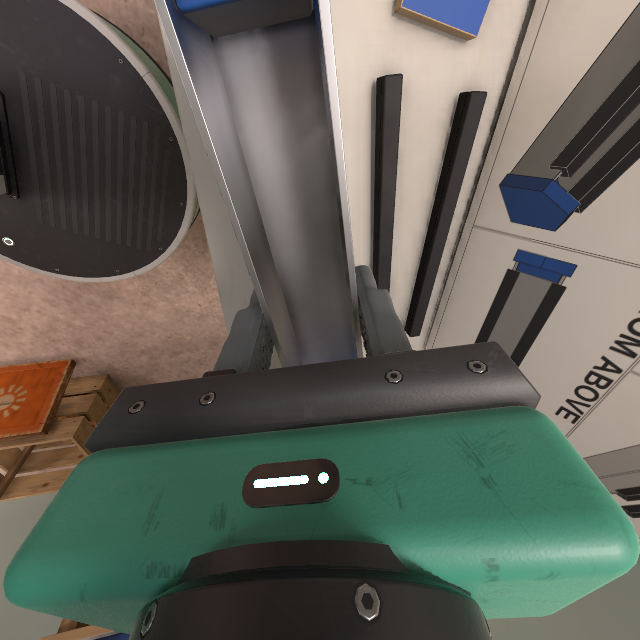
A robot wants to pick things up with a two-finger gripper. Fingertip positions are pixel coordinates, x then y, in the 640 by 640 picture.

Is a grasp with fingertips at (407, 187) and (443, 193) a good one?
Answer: No

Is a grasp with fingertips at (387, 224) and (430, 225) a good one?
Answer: No

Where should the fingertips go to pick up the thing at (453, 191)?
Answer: [[414, 241], [449, 239]]

